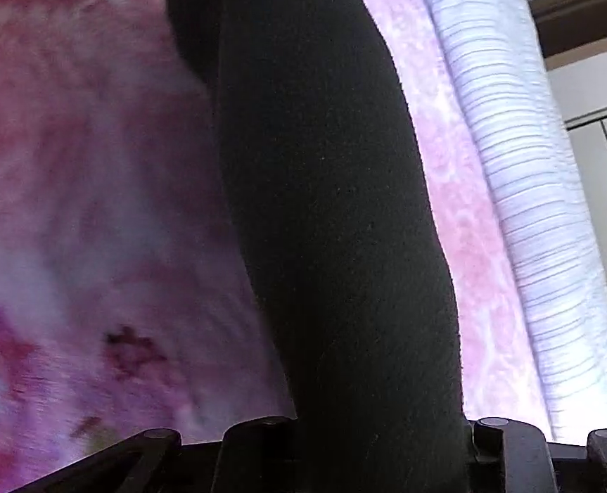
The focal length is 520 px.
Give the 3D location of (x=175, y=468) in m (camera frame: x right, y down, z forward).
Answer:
(-0.023, 0.038, 0.084)

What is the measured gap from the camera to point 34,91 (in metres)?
0.19

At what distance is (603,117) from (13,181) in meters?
1.92

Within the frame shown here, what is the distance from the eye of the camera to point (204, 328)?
226 mm

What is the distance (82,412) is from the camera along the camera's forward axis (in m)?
0.17

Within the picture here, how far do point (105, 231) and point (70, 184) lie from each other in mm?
24

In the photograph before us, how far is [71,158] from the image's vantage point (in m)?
0.20

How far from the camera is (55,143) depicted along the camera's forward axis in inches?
7.53

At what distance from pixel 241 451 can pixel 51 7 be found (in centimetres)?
21.1

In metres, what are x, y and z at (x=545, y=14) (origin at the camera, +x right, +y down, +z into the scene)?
(1.115, -1.145, 2.161)

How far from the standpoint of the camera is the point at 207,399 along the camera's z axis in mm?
213

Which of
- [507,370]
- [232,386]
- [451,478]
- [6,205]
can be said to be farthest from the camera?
[507,370]

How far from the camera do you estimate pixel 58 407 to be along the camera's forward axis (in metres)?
0.16

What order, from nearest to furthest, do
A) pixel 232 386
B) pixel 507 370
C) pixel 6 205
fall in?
pixel 6 205 → pixel 232 386 → pixel 507 370

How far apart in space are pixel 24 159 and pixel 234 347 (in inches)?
4.83

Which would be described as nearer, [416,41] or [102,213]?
[102,213]

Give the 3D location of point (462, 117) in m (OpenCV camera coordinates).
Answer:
(0.241, -0.203, 0.773)

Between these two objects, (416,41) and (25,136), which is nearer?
(25,136)

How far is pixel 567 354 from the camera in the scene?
2.213 ft

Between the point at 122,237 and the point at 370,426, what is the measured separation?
153 mm

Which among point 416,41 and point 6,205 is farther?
point 416,41

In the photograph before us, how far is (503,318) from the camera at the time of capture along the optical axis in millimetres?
630

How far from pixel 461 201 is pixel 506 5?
480 millimetres
